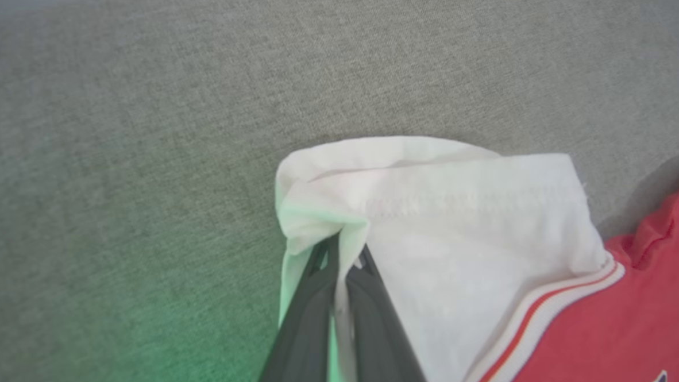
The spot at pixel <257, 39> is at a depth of 0.116 m.
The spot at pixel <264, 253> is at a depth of 0.107 m.
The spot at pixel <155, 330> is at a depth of 0.097 m.
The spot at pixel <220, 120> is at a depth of 0.109 m.
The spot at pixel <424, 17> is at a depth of 0.138 m.
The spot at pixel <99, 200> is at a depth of 0.097 m.
